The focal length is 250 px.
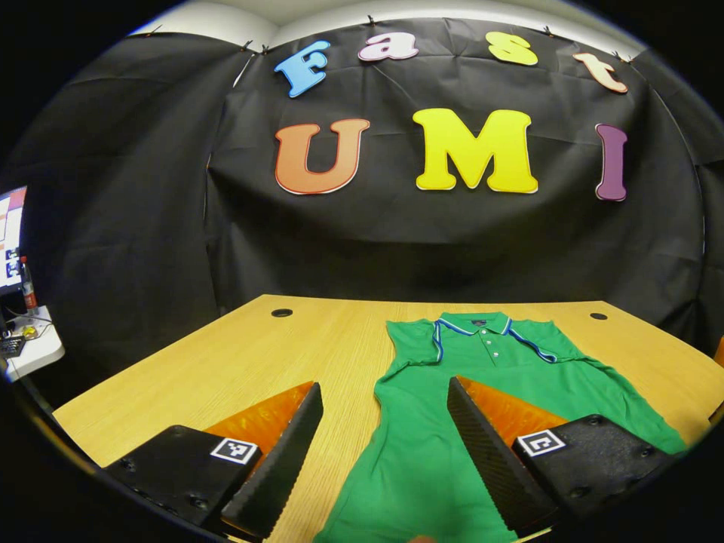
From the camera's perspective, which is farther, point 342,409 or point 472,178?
point 472,178

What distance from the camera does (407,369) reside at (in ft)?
1.104

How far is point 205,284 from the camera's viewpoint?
735 mm

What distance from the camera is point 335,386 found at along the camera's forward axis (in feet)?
1.020

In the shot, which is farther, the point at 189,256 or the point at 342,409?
the point at 189,256

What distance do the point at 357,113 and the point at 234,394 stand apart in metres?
0.799

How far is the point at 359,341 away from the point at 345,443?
25.5 centimetres

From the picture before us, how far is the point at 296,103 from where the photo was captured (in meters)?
0.576

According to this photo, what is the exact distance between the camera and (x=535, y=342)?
0.366 metres

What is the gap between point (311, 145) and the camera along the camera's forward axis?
60.6cm

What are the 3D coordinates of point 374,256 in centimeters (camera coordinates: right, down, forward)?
(3.4, -4.8, 65.6)

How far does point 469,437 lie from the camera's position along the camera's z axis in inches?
3.04

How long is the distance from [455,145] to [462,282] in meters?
0.434

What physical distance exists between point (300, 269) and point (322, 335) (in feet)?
0.985

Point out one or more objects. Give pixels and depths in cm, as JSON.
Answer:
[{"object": "black cloth wall", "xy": [385, 249], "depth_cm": 64.7}, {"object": "light wooden table", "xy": [234, 362], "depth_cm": 35.0}, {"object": "green short-sleeved polo shirt", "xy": [446, 424], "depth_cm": 21.6}]

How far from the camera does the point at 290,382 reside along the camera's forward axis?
0.314 m

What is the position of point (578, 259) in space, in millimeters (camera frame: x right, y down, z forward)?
(682, -48, 539)
